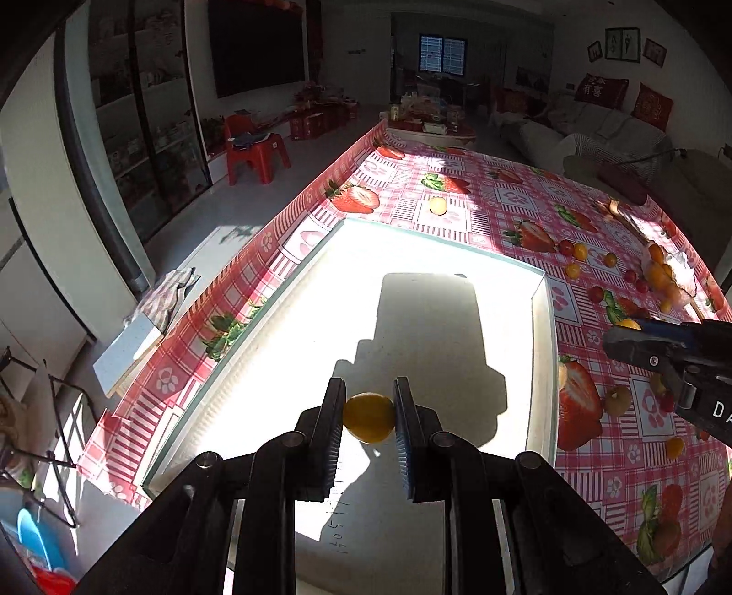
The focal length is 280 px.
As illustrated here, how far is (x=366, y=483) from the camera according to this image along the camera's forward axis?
0.143 metres

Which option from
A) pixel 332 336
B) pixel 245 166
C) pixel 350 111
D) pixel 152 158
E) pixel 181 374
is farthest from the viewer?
pixel 350 111

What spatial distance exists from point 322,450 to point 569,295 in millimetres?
304

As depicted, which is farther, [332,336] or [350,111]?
[350,111]

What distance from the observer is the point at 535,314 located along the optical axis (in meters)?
0.220

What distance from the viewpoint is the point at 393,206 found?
1.201 feet

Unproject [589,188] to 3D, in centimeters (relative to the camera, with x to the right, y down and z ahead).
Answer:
(57.3, -32.3, 51.4)

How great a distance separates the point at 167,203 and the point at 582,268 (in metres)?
2.014

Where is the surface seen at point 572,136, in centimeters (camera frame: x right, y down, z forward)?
(121.6, -105.4, 110.0)

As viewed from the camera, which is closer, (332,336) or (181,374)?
(181,374)

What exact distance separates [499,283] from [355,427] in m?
0.209

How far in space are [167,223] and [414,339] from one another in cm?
192.0

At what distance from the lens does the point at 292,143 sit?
252.5cm

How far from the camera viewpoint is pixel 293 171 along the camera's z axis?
6.302 ft

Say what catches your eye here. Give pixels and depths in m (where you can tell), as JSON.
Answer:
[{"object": "glass bowl", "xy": [682, 283]}, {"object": "white tray", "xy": [544, 347], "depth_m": 0.185}]

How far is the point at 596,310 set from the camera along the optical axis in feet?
0.789

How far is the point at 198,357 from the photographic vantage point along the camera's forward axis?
0.584 ft

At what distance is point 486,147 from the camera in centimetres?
232.4
